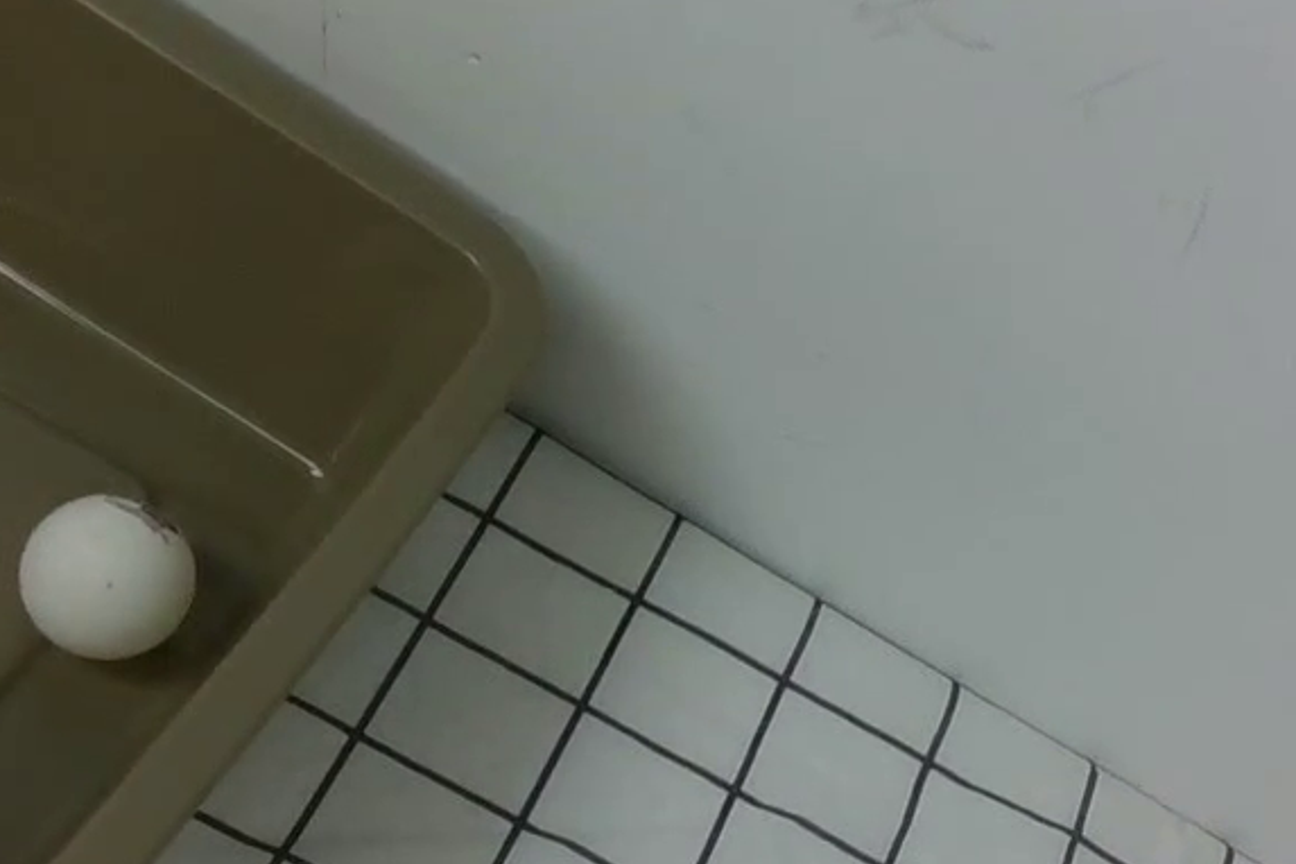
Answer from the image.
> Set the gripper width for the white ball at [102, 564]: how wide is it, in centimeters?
4.0 centimeters
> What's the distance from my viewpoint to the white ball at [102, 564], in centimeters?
48.3 centimeters
